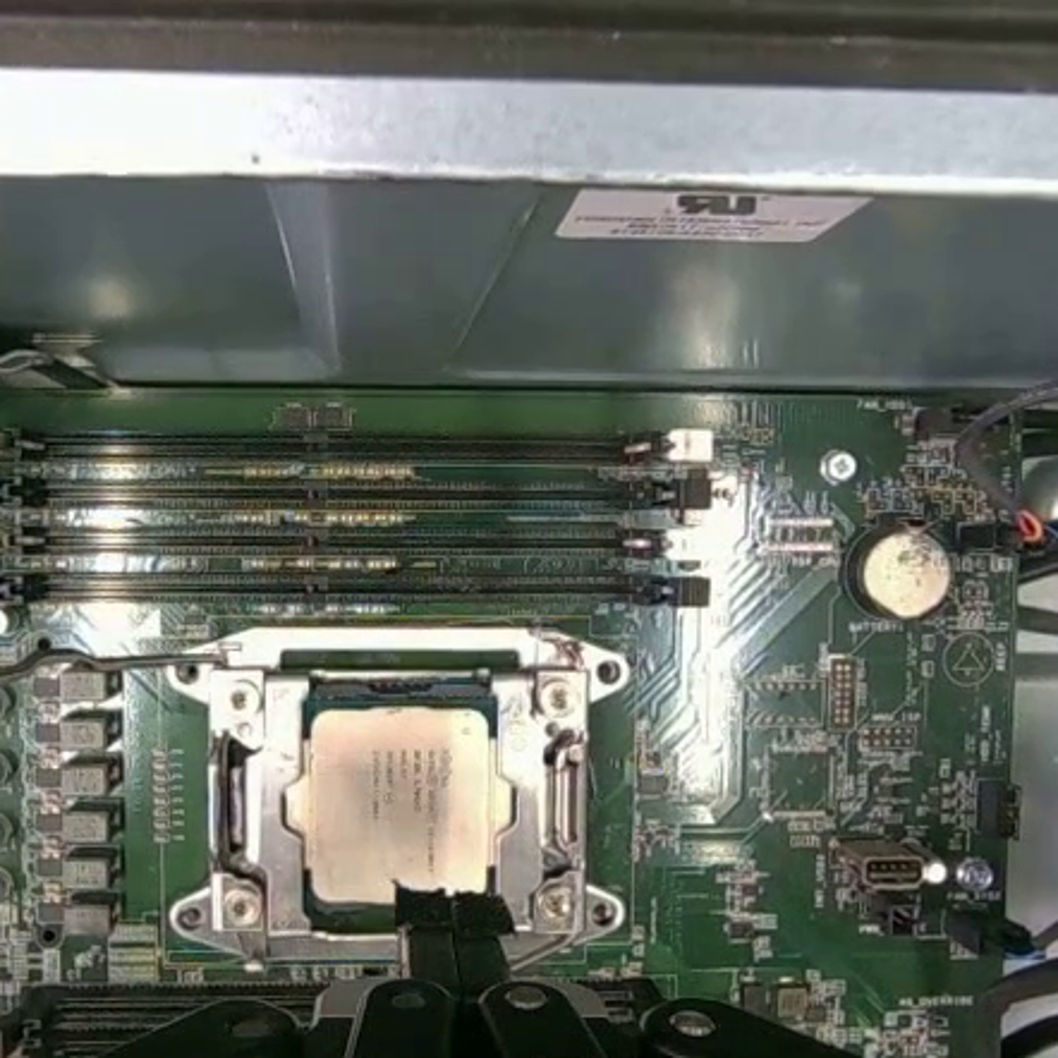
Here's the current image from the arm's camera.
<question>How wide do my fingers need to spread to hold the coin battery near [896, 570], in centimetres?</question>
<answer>That'd be about 2.4 centimetres.</answer>
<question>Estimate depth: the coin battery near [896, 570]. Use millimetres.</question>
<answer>212 millimetres or so.</answer>
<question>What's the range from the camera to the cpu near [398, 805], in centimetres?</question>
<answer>20.8 centimetres from the camera.</answer>
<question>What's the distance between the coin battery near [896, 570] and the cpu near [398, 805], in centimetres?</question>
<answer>It's about 12.3 centimetres.</answer>
